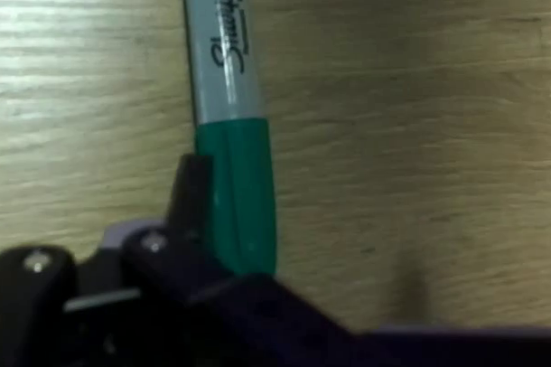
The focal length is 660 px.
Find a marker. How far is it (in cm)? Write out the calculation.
Pixel: (222, 45)
Edges: (191, 71), (256, 65)
Apparent size = sqrt((256 - 191)^2 + (71 - 65)^2) = 65 px
Real size: about 2.1 cm
Depth = focal length * real size / apparent size = 660 * 2.1 / 65 = 21.3 cm
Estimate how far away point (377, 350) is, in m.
0.082
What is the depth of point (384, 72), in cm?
24.1
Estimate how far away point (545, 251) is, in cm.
24.8
